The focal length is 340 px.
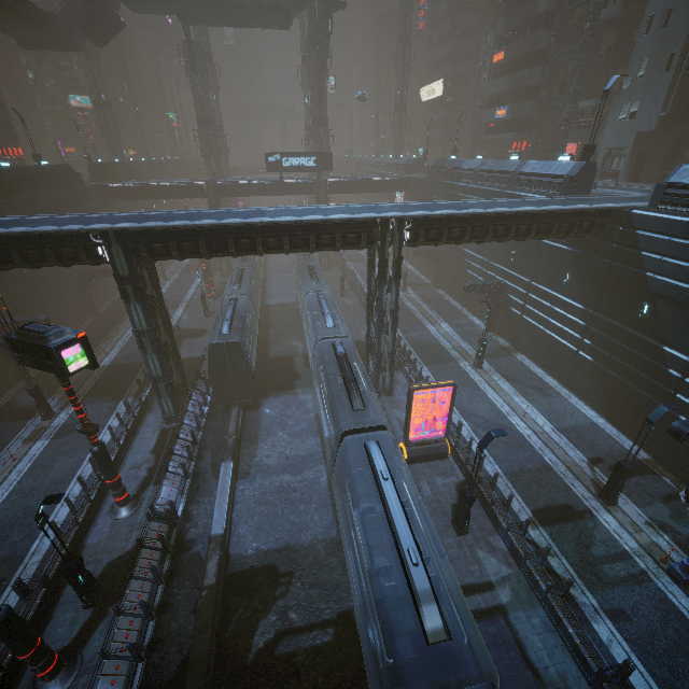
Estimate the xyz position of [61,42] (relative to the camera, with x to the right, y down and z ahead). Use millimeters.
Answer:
(-31813, -33994, 38781)

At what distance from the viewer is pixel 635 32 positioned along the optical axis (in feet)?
104

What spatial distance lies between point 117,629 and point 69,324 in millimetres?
30517

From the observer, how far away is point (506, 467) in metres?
18.4

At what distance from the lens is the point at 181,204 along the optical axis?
246ft

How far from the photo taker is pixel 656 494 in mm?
16859

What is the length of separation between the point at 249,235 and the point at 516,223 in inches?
585

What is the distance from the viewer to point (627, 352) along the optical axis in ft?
64.4

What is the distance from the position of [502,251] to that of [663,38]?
20.0 meters

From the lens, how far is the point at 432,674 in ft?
28.7

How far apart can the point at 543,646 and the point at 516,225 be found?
1912cm

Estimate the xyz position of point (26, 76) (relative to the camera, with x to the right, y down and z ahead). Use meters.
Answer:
(-58.15, -48.90, 62.97)

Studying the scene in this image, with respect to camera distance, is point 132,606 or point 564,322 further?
point 564,322

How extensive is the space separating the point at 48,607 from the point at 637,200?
3483cm

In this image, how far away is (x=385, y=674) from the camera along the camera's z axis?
10062 millimetres

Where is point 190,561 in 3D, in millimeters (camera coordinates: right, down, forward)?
(-6751, 9480, 15055)

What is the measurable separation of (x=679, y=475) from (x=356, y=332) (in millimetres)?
23261

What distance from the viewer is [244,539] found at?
16.2 metres

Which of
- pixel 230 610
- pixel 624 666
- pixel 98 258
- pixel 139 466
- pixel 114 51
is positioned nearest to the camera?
pixel 624 666

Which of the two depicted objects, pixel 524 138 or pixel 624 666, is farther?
pixel 524 138

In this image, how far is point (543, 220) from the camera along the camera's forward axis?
19.2 meters

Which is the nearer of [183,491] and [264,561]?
[264,561]

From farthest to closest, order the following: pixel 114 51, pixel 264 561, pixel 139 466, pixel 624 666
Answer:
pixel 114 51
pixel 139 466
pixel 264 561
pixel 624 666
